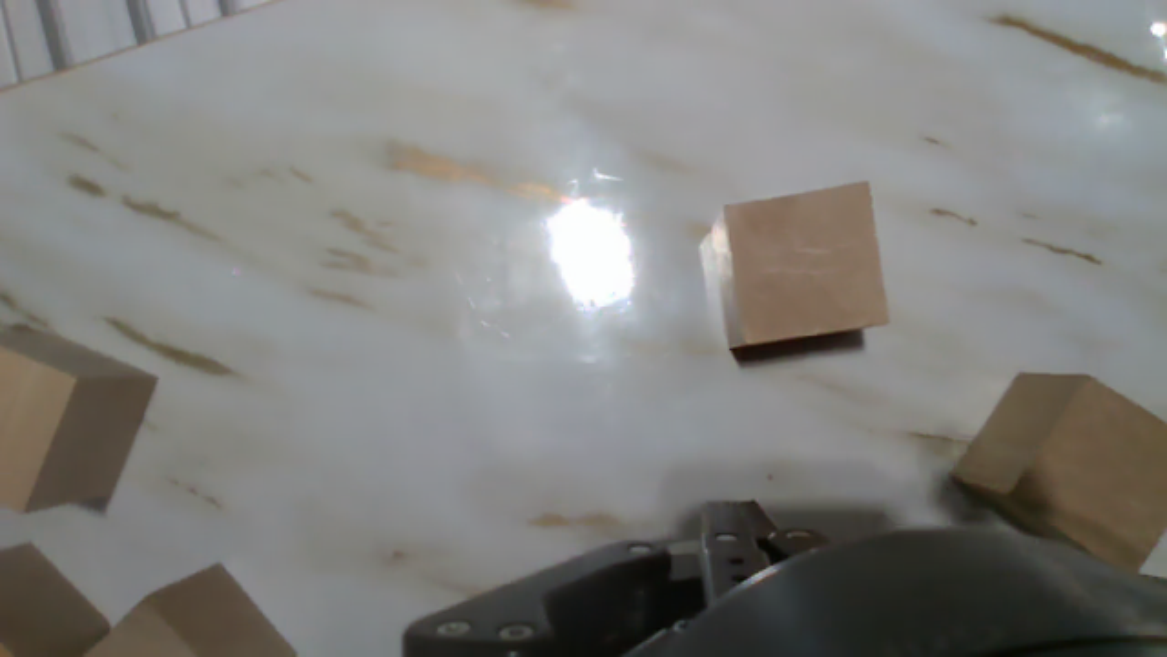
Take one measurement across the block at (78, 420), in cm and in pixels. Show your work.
Physical span ≈ 7.2 cm
Edges: (78, 345), (78, 500)
Apparent span = 500 - 345 = 155 px
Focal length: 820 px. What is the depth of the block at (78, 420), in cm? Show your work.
Distance from the camera = focal length × physical span / apparent span = 820 × 7.2 / 155 = 38.1 cm
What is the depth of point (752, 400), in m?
0.39
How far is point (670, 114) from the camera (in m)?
0.40
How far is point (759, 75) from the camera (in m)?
0.40
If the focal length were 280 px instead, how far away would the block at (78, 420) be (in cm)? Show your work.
Distance from the camera = focal length × physical span / apparent span = 280 × 7.2 / 155 = 13.0 cm
